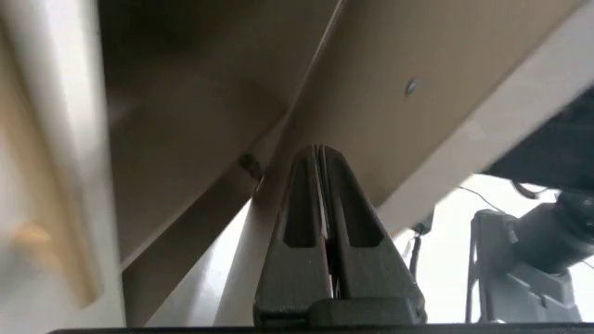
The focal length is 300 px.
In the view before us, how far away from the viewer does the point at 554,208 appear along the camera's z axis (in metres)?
0.37

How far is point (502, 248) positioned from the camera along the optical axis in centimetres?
40.9

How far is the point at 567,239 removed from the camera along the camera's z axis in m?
0.35

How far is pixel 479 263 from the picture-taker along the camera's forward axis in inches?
15.80

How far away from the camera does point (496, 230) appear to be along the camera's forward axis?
0.43 m

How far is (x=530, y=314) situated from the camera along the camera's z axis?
1.149 feet

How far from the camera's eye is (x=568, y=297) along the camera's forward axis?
0.36 meters

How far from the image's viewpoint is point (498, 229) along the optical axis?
16.93 inches

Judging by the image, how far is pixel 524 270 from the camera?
0.38 metres
